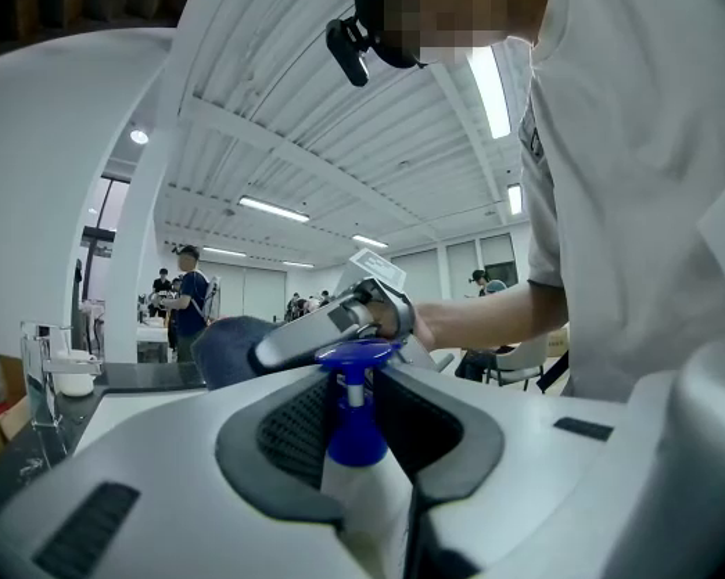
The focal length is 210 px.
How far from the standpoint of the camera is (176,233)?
10.763ft

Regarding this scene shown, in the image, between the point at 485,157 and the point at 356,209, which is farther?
the point at 356,209

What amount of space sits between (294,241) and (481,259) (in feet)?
13.55

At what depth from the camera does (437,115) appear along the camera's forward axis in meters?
1.61

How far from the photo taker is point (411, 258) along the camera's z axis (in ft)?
16.48

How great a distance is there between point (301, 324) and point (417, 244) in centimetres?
496.5

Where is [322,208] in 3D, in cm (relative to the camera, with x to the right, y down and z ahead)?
(-71.2, -143.2, 345.7)

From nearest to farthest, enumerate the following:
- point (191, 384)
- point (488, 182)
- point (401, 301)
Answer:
point (401, 301), point (191, 384), point (488, 182)

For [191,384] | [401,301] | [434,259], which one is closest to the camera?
[401,301]

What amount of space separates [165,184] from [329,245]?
11.346ft

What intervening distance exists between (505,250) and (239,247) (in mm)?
5676

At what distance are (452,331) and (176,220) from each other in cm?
488.6

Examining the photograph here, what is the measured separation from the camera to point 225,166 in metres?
2.08

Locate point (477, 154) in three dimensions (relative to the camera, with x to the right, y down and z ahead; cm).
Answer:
(128.7, -143.5, 183.3)

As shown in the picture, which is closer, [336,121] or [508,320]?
[508,320]

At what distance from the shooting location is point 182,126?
126.0 cm

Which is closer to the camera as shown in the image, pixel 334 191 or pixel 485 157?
pixel 485 157

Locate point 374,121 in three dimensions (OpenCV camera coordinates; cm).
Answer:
(14.4, -167.7, 168.5)

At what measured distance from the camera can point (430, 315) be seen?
0.783ft

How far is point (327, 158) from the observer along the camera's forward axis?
2.21 m

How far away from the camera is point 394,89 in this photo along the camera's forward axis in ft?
4.31

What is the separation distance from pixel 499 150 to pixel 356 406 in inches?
120.42

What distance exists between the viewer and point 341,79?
119.7cm
